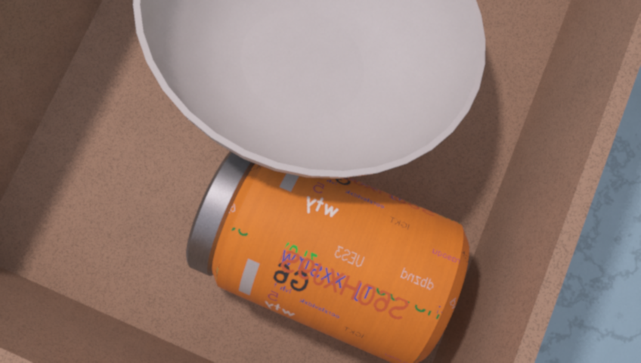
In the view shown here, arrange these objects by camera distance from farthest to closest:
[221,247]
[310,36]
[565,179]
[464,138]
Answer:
[464,138] > [310,36] > [221,247] > [565,179]

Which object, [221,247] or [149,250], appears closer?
[221,247]

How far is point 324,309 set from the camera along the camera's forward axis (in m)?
0.263

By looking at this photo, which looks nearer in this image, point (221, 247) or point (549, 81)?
point (221, 247)

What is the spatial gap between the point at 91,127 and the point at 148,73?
0.164 feet

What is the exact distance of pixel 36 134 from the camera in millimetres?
349

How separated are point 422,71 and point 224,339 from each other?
0.651ft

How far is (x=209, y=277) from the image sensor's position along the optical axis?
1.102ft

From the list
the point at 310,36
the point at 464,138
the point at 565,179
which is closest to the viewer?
the point at 565,179

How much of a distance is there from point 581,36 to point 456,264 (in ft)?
0.496

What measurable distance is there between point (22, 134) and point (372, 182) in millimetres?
218

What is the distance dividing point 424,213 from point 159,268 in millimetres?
167

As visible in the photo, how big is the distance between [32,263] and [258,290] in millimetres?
162

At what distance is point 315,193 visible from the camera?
267 millimetres

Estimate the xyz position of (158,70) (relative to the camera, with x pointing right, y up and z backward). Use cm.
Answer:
(-7.3, 5.0, -24.5)

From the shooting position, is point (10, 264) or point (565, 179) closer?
point (565, 179)

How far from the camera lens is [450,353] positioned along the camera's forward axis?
302mm

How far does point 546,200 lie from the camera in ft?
0.834

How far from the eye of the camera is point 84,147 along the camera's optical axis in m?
0.347

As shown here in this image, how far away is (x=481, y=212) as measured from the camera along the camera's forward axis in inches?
13.43

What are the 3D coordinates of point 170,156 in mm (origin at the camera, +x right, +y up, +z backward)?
(-95, 16, -346)

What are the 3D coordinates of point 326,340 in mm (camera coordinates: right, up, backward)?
(3, -96, -330)

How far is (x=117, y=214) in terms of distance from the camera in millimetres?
341
